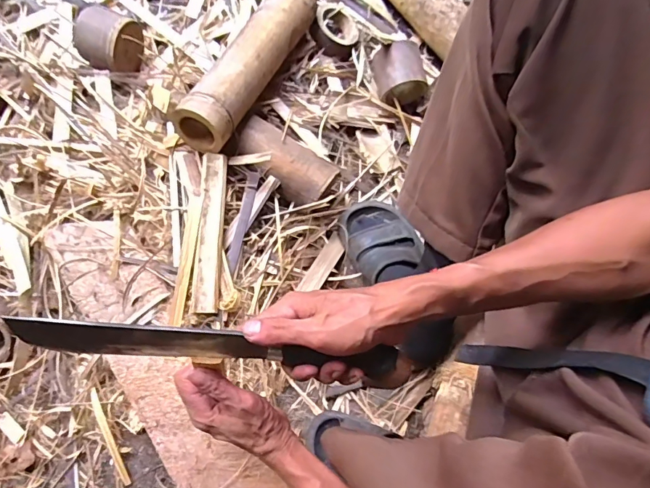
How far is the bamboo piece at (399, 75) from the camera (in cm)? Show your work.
Edges: (405, 40), (405, 111)
True span ≈ 11.6 cm
Span in pixels = 111 - 40 = 71 px
Focal length ≈ 430 px
Depth = focal length × true span / span in pixels = 430 × 11.6 / 71 = 70.3 cm
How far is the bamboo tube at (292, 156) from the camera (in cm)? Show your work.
Edges: (236, 134), (325, 192)
True span ≈ 16.4 cm
Span in pixels = √((325 - 236)² + (192 - 134)²) = 106 px
Depth = focal length × true span / span in pixels = 430 × 16.4 / 106 = 66.5 cm
